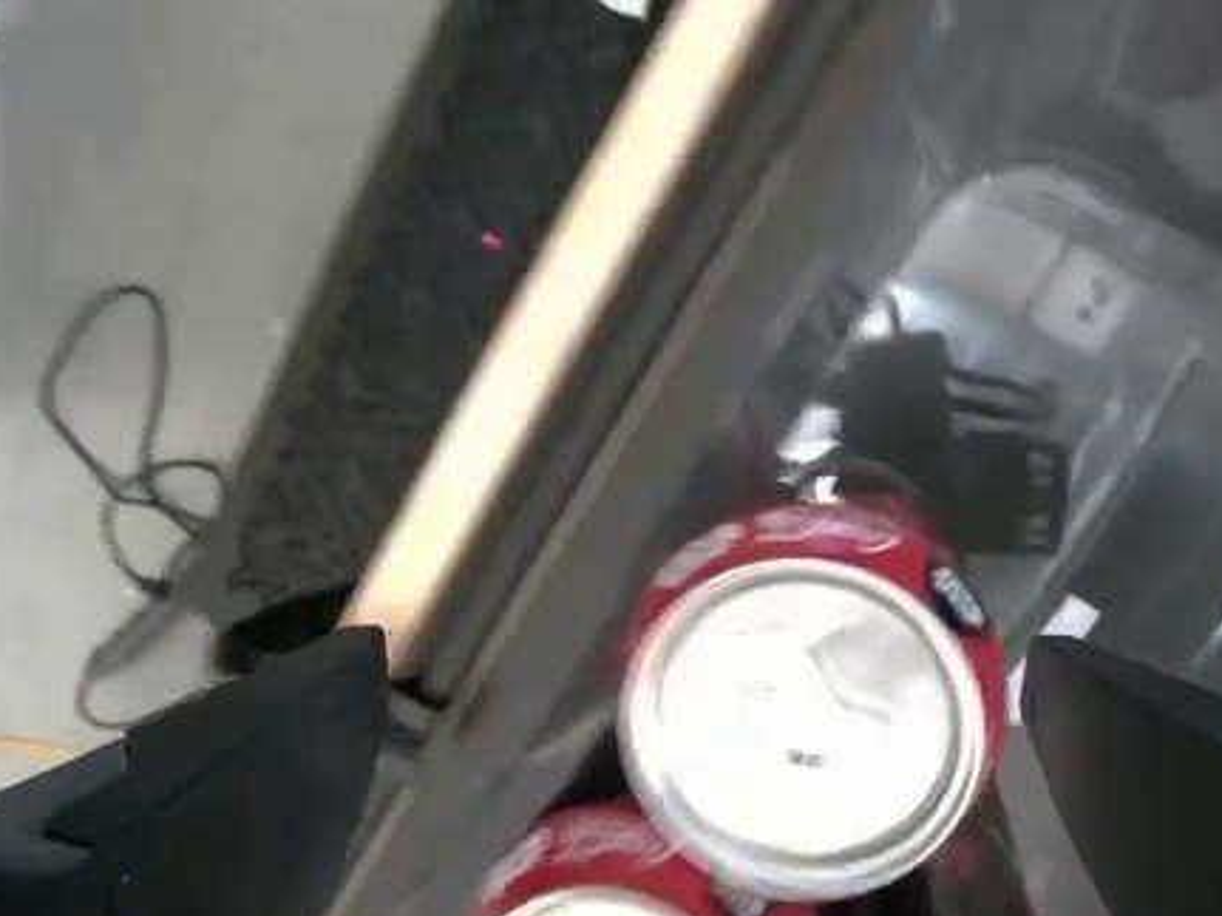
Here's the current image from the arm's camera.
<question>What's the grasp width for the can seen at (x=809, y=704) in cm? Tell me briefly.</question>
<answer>Just about 5.8 centimeters.</answer>
